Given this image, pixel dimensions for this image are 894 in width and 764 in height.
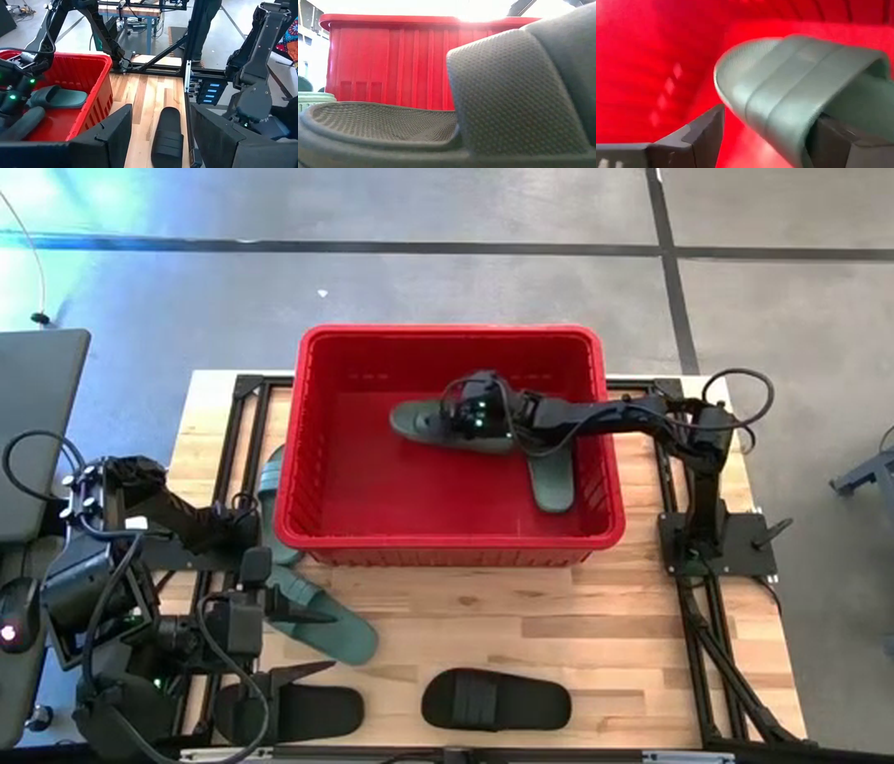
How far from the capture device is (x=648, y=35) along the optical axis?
24.8 centimetres

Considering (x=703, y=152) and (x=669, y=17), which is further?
(x=669, y=17)

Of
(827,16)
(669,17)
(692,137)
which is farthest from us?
(669,17)

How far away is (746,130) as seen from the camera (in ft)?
0.75

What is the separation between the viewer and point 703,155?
0.07 metres

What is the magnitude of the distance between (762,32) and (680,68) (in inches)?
6.38

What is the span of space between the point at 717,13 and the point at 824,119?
0.29 m

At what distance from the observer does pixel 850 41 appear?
18.3cm

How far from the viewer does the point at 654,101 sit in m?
0.29

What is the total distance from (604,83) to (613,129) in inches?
3.10

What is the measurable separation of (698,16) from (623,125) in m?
0.22

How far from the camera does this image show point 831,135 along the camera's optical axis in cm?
6.8

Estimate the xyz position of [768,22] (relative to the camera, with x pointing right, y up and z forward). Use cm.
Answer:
(3.9, 10.4, 26.9)

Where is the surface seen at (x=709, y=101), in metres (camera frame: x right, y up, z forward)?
(-0.065, -0.032, 0.298)

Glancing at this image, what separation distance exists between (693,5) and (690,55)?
0.284 ft

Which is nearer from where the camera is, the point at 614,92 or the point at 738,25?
the point at 614,92

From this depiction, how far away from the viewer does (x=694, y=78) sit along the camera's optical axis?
0.32 metres

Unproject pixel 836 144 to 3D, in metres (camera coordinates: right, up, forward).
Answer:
(0.038, -0.025, 0.065)

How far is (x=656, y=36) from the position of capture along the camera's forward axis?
0.838 feet

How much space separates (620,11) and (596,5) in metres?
0.02

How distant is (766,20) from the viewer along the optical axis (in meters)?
0.27

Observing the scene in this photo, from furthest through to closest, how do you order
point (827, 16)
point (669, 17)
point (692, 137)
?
point (669, 17) > point (827, 16) > point (692, 137)
